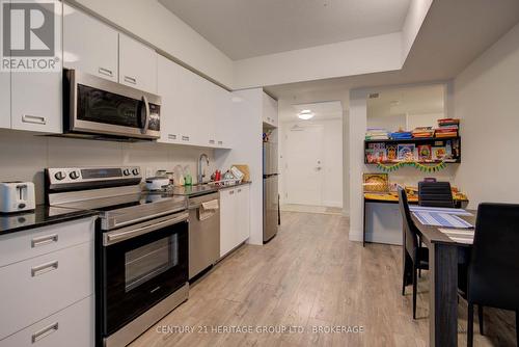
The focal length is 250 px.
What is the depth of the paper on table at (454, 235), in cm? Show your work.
Endpoints: (438, 229), (474, 232)
Real span ≈ 22.0 cm
Span in the image = √((474 - 438)² + (232 - 229)²) = 36 px
Depth = focal length × real span / span in the image = 250 × 22.0 / 36 = 152.8 cm
